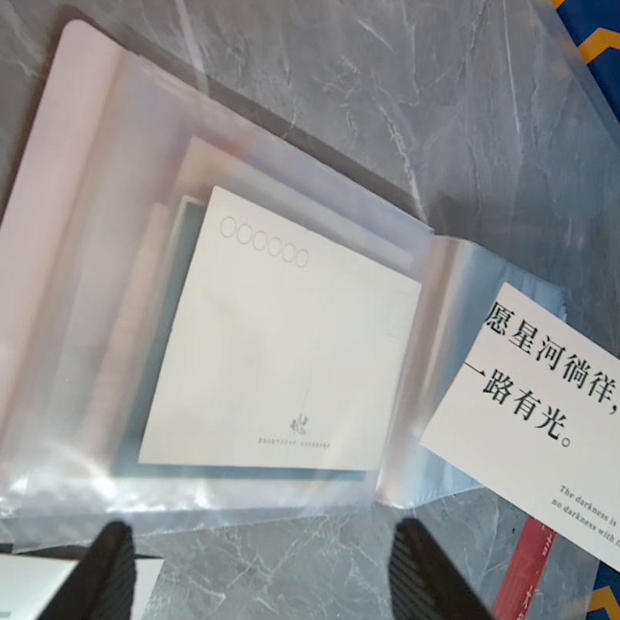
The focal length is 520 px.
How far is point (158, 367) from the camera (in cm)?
18.3
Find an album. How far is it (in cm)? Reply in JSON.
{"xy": [23, 247], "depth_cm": 16.0}
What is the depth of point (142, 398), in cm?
18.3
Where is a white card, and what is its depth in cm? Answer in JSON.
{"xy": [563, 417], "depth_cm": 28.2}
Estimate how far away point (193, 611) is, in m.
0.23
